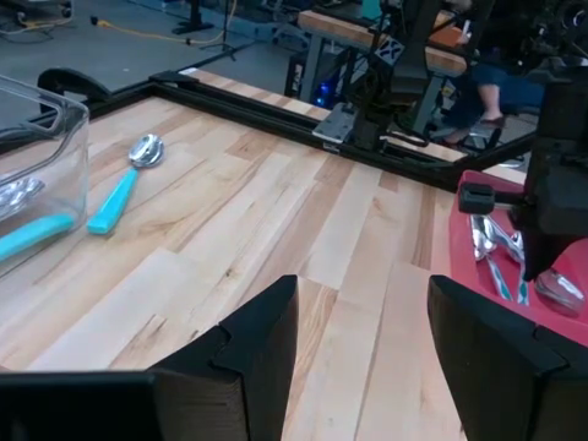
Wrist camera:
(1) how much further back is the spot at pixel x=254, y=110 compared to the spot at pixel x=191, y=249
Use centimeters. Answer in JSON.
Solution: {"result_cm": 28.6}
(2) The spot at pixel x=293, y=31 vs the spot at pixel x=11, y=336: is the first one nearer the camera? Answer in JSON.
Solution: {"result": false}
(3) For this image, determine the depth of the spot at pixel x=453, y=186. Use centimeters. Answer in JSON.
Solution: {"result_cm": 59.5}
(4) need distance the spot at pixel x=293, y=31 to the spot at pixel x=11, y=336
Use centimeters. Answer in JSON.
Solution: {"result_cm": 495.1}
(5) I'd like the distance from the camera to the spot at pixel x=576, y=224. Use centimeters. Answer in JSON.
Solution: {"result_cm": 33.1}
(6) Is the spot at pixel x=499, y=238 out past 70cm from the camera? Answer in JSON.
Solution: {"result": false}
